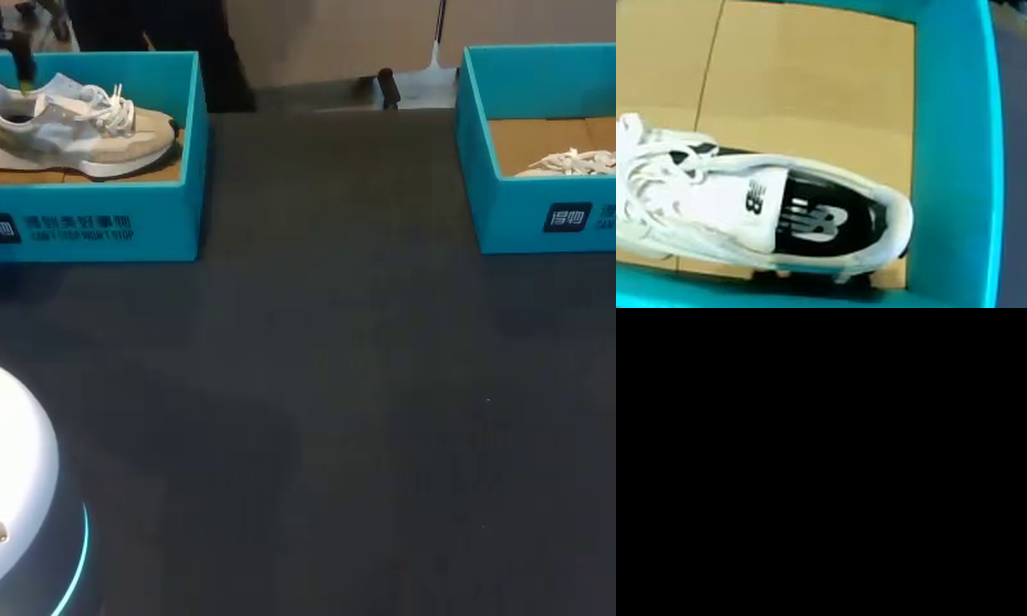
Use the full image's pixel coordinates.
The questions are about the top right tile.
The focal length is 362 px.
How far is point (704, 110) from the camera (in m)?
0.32
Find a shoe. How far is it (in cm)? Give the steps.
Pixel: (729, 206)
Endpoints: (717, 262), (745, 153)
Size in pixels = √((745 - 717)² + (262 - 153)²) = 113 px
Actual size ≈ 7.1 cm
Depth = focal length · actual size / size in pixels = 362 · 7.1 / 113 = 22.7 cm
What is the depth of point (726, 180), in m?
0.22
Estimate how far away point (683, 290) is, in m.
0.21
